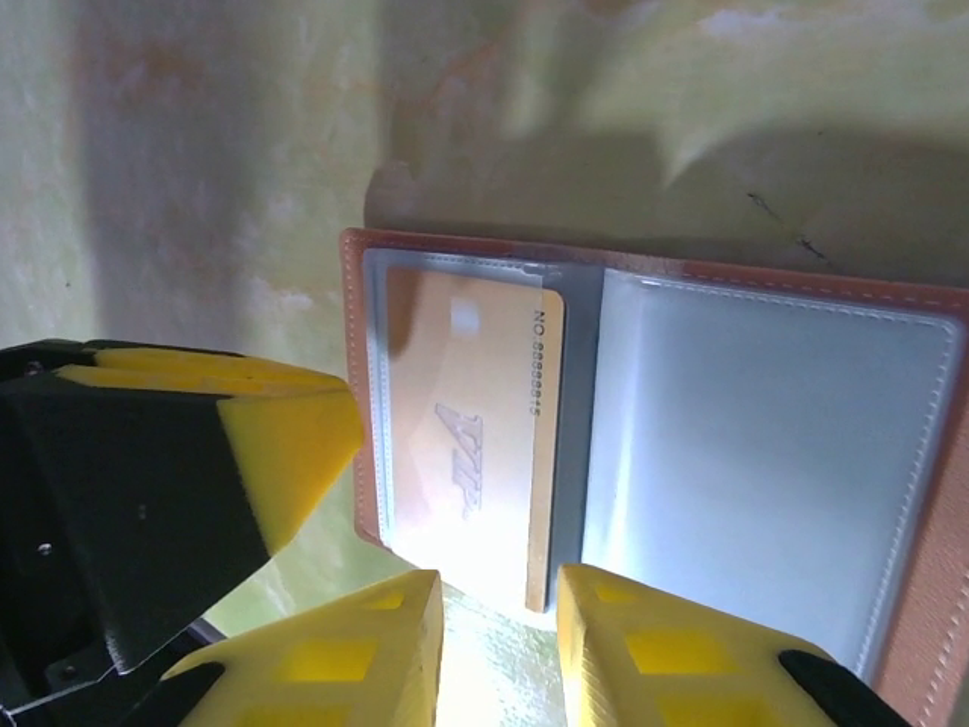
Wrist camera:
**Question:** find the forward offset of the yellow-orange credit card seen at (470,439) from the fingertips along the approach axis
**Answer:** approx. 60 millimeters

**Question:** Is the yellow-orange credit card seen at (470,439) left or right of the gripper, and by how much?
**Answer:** 7 millimeters left

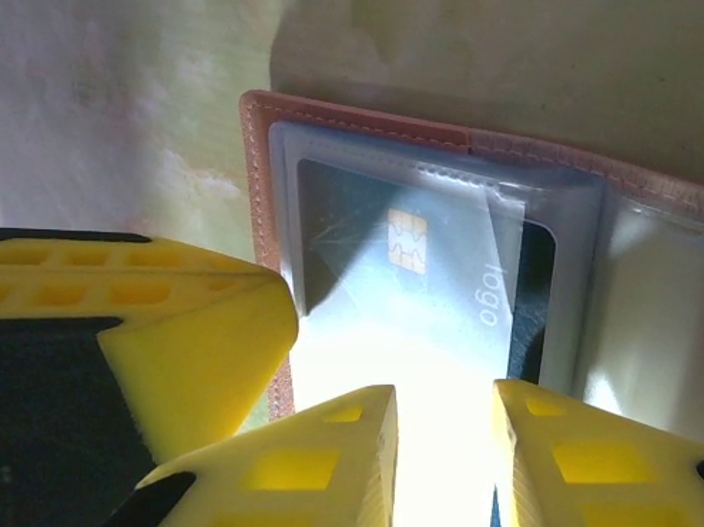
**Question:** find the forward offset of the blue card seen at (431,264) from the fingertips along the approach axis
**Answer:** approx. 13 millimeters

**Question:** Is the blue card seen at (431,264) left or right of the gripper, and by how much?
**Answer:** 2 millimeters left

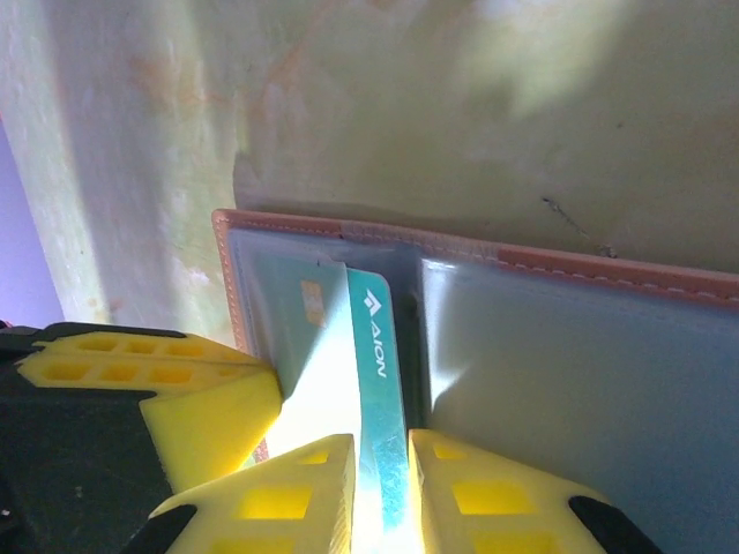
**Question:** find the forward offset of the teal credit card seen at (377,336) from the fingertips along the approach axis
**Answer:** approx. 11 millimeters

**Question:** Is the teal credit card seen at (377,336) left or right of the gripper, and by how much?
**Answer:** 1 millimeter left

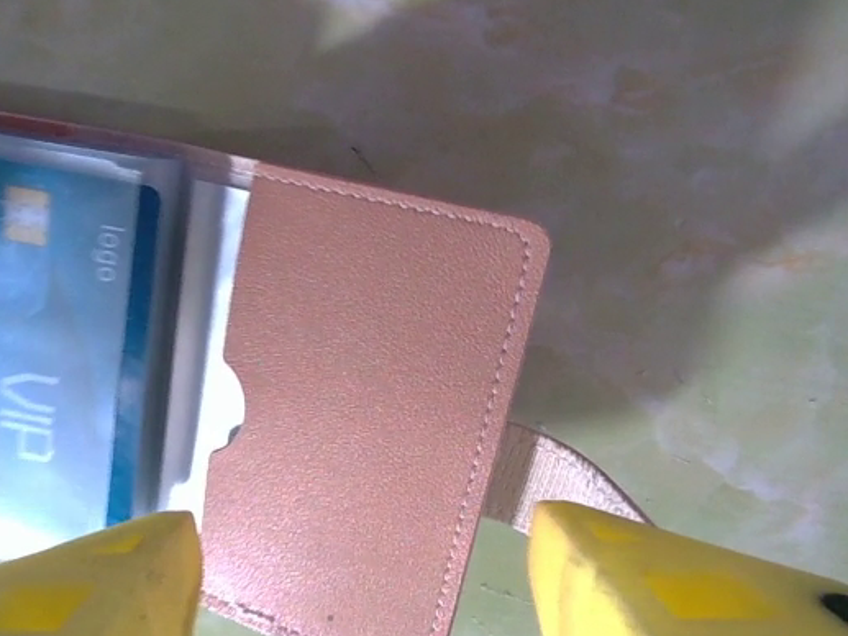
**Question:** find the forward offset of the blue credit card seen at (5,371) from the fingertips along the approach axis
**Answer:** approx. 46 millimeters

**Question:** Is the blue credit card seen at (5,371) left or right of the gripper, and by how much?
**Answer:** 76 millimeters left

